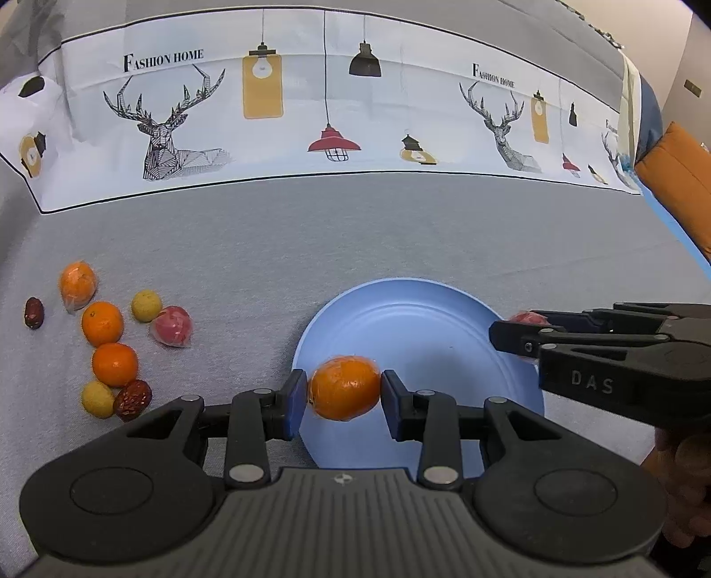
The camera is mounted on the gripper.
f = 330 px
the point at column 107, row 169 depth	34.6 cm
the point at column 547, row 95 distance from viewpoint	56.4 cm
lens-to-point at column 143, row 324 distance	24.0 cm
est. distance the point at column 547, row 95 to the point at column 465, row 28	28.3 cm
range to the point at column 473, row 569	3.5 cm
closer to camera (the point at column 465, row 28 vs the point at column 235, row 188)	the point at column 235, row 188
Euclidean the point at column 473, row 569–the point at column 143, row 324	27.8 cm
